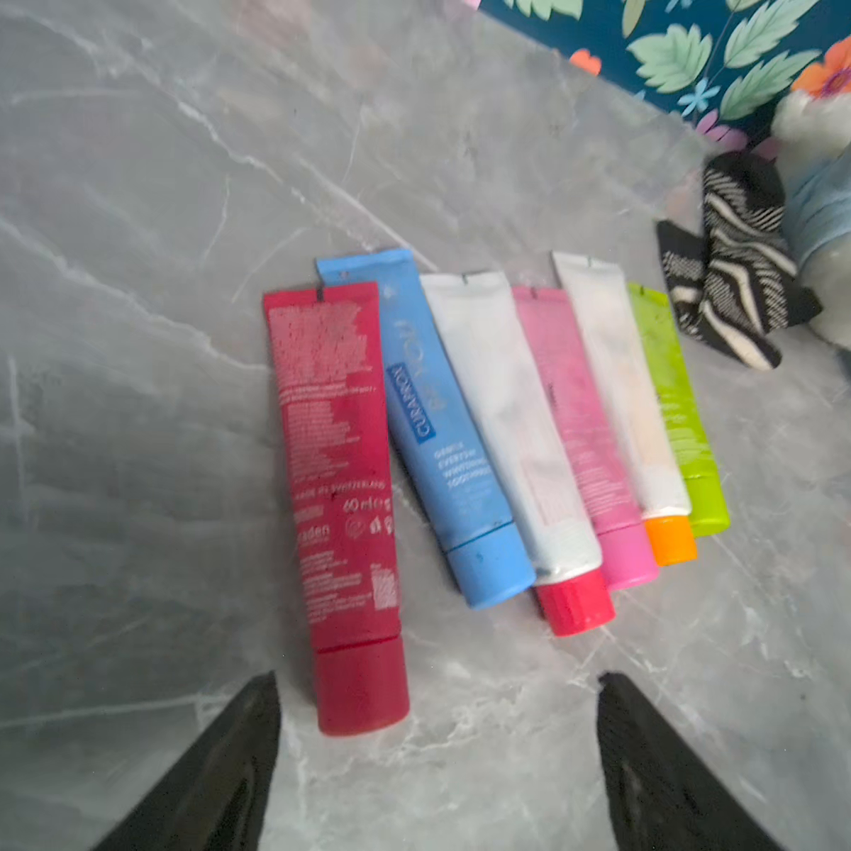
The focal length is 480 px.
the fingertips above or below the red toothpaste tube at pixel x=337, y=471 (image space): below
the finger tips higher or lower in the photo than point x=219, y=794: higher
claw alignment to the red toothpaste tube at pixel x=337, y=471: 4 cm left, 0 cm up
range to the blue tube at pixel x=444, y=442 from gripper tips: 10 cm
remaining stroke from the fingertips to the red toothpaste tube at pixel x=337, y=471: 7 cm
